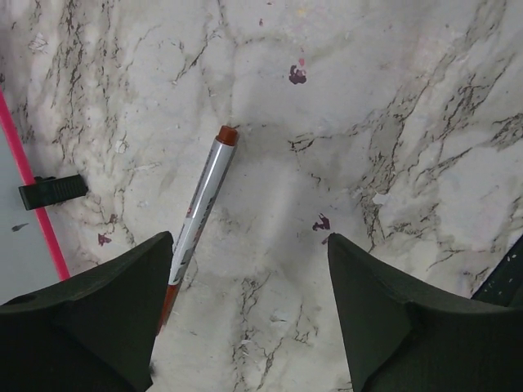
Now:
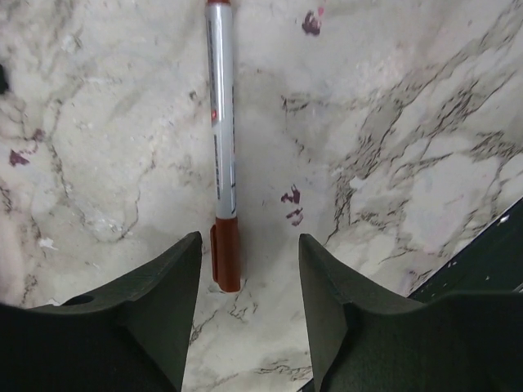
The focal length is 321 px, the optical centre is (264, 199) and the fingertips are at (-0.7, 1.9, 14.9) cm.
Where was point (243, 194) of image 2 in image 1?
[277, 231]
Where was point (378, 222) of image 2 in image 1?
[413, 230]
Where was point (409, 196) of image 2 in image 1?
[438, 199]
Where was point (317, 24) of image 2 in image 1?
[302, 73]
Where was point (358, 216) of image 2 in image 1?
[390, 228]
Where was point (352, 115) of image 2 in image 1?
[357, 139]
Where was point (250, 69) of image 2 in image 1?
[256, 125]
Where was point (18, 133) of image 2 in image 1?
[100, 220]
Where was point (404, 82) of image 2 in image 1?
[398, 96]
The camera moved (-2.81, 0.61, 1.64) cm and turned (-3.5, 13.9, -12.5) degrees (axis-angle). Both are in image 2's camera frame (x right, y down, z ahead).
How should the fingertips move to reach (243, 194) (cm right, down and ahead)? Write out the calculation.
Same point in image 1: (277, 231)
Lens distortion: small
With the camera's turn undone = (277, 231) rotated by (3.5, -13.9, 12.5) degrees = (194, 205)
Disparity in x = 194 - 243 = -49 px
Pixels from centre = 194 - 264 = -70 px
Depth = (focal length * move right - pixels from centre * move ahead) / disparity = (321 * (-2.81) - (-70) * 1.64) / (-49) = (-902.01 - (-114.8)) / (-49) = -787.21 / (-49) = 16.1 cm
Right of the camera = (x - centre x) * depth / focal length = (243 - 264) * 16.1 / 321 = -1.1 cm
Down from the camera = (y - centre y) * depth / focal length = (194 - 199) * 16.1 / 321 = -0.3 cm
Offset = (right, down, depth) - fingertips = (-1.1, -0.3, 16.1) - (-0.7, 1.9, 14.9) = (-0.4, -2.2, 1.2) cm
Would closing now pinch that exact spot? no
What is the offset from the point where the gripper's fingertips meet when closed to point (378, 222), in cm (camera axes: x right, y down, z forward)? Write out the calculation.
Same point in image 1: (413, 230)
Lens distortion: small
With the camera's turn undone = (413, 230) rotated by (3.5, -13.9, 12.5) degrees = (319, 230)
Disparity in x = 319 - 378 = -59 px
Pixels from centre = 319 - 264 = 55 px
Depth = (focal length * move right - pixels from centre * move ahead) / disparity = (321 * (-2.81) - 55 * 1.64) / (-59) = (-902.01 - 90.2) / (-59) = -992.21 / (-59) = 16.8 cm
Right of the camera = (x - centre x) * depth / focal length = (378 - 264) * 16.8 / 321 = 6.0 cm
Down from the camera = (y - centre y) * depth / focal length = (222 - 199) * 16.8 / 321 = 1.2 cm
Offset = (right, down, depth) - fingertips = (6.0, 1.2, 16.8) - (-0.7, 1.9, 14.9) = (6.7, -0.7, 1.9) cm
Would closing now pinch that exact spot? no
